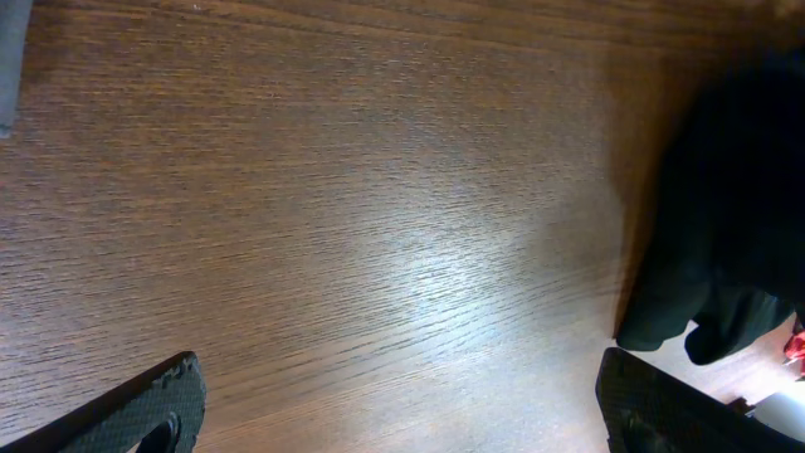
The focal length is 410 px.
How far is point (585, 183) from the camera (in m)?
0.229
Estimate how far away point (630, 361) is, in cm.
8.3
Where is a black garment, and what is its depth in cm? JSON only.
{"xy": [722, 268], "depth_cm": 26.1}
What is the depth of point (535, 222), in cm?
22.5
